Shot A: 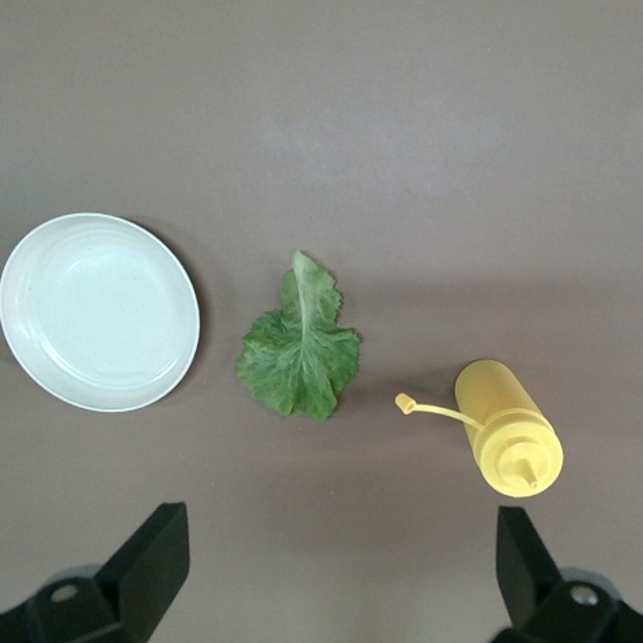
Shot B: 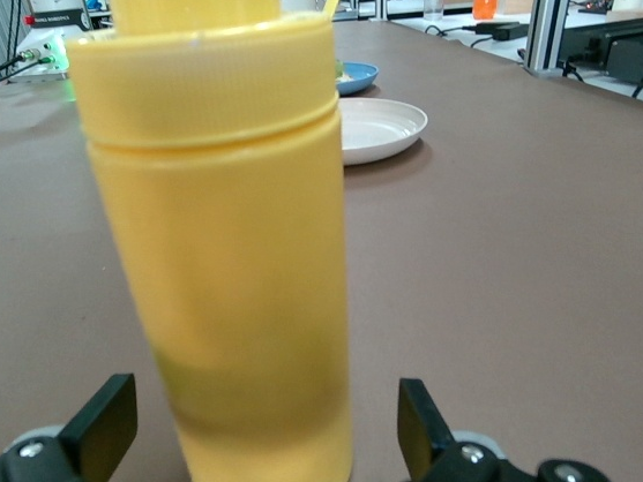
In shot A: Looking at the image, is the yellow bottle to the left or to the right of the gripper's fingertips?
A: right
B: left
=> A
